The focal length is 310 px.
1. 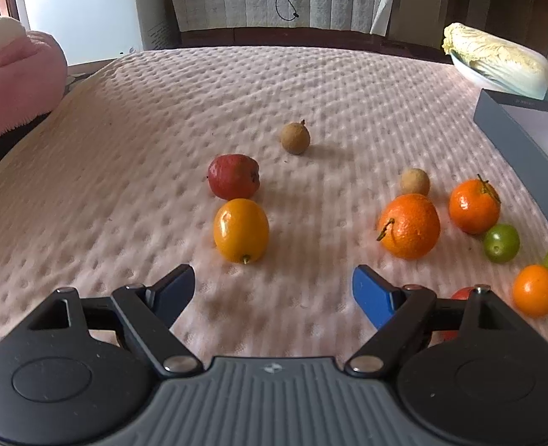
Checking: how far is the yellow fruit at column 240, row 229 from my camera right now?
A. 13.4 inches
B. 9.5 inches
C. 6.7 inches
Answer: C. 6.7 inches
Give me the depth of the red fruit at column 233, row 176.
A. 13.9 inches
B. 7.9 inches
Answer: B. 7.9 inches
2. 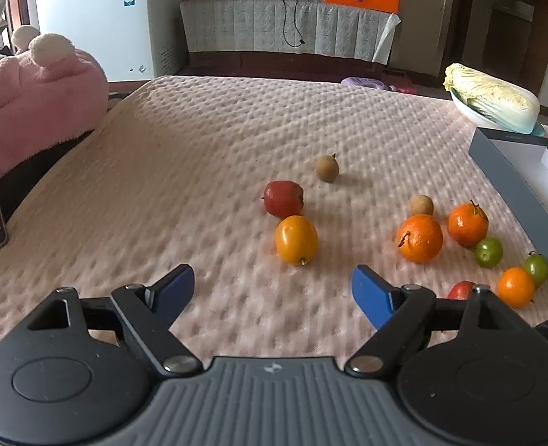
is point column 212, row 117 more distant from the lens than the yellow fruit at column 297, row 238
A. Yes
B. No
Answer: A. Yes
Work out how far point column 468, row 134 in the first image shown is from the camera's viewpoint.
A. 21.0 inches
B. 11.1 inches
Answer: B. 11.1 inches
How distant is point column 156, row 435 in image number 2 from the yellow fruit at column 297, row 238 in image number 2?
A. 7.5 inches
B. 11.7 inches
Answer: A. 7.5 inches
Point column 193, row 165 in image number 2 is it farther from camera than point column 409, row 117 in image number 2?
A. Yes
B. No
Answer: B. No
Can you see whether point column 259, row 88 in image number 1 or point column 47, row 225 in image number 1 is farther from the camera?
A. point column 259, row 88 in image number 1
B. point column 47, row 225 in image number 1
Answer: A. point column 259, row 88 in image number 1
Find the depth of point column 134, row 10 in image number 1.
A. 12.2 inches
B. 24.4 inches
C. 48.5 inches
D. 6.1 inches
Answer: C. 48.5 inches
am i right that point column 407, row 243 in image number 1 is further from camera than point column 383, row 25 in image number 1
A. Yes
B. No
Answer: B. No
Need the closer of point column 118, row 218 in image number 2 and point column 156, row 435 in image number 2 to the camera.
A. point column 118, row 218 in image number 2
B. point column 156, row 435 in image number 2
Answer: B. point column 156, row 435 in image number 2
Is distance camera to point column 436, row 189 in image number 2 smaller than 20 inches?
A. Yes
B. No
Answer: A. Yes
